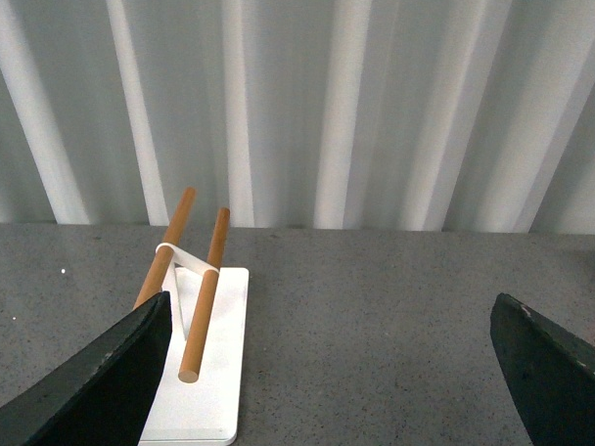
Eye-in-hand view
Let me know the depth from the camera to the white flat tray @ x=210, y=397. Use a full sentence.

Seen from the camera, the white flat tray @ x=210, y=397 lies at a depth of 0.39 meters.

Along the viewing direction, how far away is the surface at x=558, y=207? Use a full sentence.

The picture puts the surface at x=558, y=207 at a depth of 0.70 meters.

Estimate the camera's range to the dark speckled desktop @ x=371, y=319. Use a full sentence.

Judging by eye, the dark speckled desktop @ x=371, y=319 is 0.49 meters from the camera.

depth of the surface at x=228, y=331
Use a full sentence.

The distance from the camera to the surface at x=228, y=331 is 0.46 meters.

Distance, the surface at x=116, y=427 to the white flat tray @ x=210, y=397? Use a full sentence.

The actual distance between the surface at x=116, y=427 and the white flat tray @ x=210, y=397 is close to 0.34 meters.

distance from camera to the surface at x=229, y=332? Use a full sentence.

The scene depth at the surface at x=229, y=332 is 0.46 meters.

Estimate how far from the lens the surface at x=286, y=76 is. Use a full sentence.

The camera's distance to the surface at x=286, y=76 comes out to 0.56 meters.

